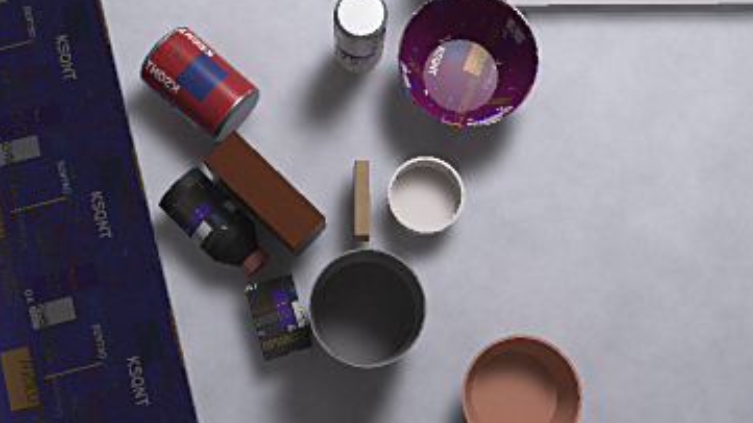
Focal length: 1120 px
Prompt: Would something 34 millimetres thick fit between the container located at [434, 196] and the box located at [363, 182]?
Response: no

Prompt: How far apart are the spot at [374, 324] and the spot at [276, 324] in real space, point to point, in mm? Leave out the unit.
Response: 104

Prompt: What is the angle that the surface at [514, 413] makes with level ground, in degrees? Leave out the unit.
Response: 0

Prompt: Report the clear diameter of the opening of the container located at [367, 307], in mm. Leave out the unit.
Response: 109

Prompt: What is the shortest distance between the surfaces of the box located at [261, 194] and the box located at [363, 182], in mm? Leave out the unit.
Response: 29

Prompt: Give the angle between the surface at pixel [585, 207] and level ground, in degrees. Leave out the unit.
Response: 0

